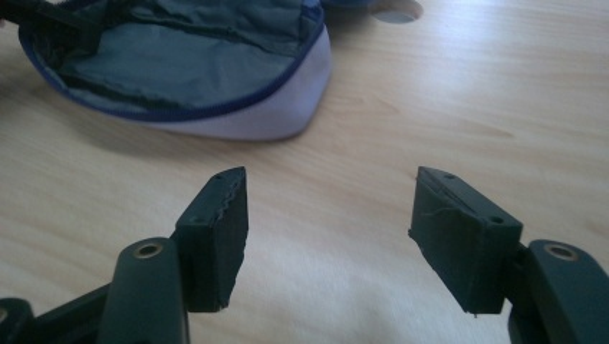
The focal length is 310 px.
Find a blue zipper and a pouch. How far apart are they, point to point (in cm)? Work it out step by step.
Blue zipper: at (160, 116), depth ≈ 17.9 cm
Pouch: at (206, 68), depth ≈ 23.9 cm
Gap across the image ≈ 4.9 cm
Depth gap = 23.9 - 17.9 = 6.0 cm
Straight-line distance = √(gap across the image² + depth gap²) = √(4.9² + 6.0²) = 7.7 cm
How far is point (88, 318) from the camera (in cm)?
6.2
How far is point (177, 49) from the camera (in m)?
0.256
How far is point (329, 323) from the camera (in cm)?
14.0
